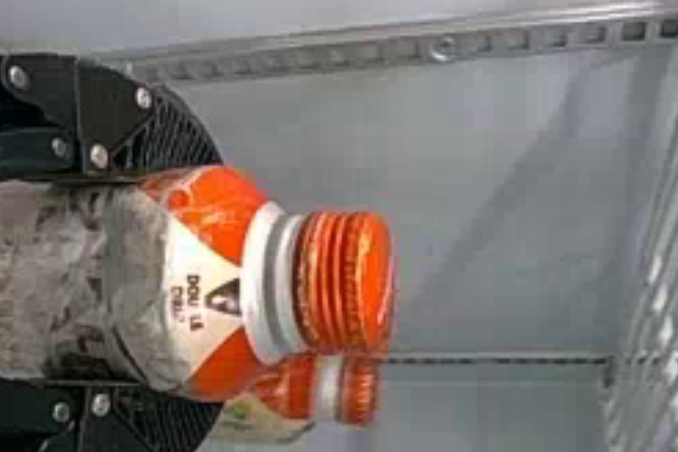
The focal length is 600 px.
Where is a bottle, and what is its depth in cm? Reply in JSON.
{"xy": [152, 282], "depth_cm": 13.5}
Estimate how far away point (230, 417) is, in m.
0.30
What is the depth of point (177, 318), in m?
0.14
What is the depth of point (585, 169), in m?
0.29
